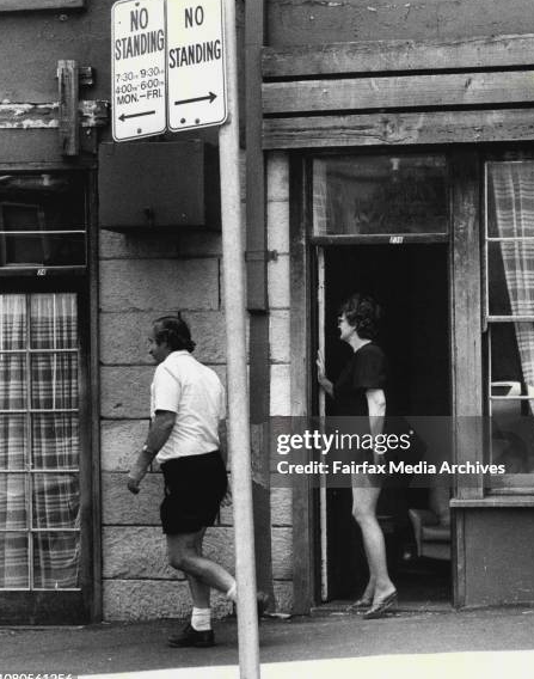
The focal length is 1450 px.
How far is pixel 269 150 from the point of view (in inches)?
364

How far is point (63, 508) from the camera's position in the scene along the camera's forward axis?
984cm

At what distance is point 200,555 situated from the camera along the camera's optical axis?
8.19m

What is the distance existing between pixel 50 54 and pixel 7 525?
320cm

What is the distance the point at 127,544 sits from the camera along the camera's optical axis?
375 inches

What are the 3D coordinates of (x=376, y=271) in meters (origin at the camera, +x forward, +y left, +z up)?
(10.38, -0.79, 0.48)

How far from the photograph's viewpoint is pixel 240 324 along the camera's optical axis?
5.78 metres

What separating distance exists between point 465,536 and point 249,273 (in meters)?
2.15

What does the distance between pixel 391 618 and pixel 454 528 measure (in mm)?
688

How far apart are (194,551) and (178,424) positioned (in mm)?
719

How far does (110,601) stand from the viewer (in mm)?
9580

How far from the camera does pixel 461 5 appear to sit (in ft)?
29.8

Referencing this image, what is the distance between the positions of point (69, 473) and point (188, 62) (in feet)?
14.9

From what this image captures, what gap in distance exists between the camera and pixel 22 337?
989 centimetres

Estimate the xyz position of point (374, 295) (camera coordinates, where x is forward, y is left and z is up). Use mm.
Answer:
(10408, -774, 314)

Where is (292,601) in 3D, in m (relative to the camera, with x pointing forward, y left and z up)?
(9.26, -0.16, -1.68)

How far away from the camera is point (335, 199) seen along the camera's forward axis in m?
9.39

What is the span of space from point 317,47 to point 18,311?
271 cm
